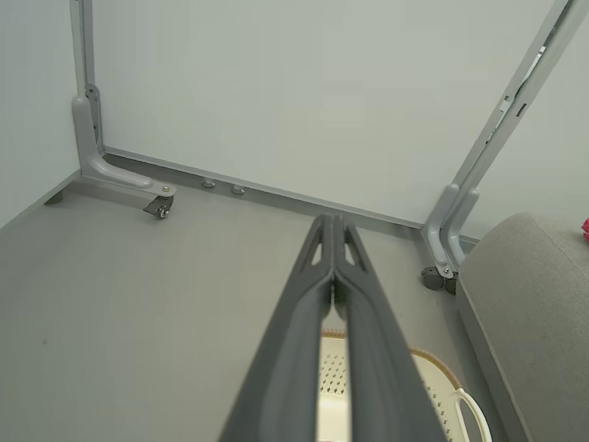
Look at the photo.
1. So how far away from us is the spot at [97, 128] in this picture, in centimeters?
~82.4 centimeters
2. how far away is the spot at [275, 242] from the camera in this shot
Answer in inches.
~33.6 inches
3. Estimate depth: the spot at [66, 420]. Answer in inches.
~18.4 inches
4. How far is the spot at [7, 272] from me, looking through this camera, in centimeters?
~62.0 centimeters
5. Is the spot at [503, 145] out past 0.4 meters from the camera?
yes
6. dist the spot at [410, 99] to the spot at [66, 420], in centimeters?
~87.9 centimeters
